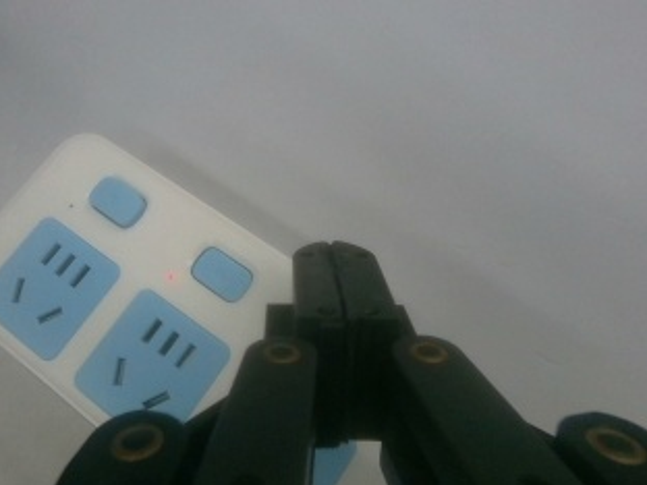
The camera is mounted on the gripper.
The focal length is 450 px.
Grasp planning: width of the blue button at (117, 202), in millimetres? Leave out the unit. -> 12
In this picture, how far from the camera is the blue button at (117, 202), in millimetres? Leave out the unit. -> 143
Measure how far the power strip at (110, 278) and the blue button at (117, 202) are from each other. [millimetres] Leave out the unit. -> 25
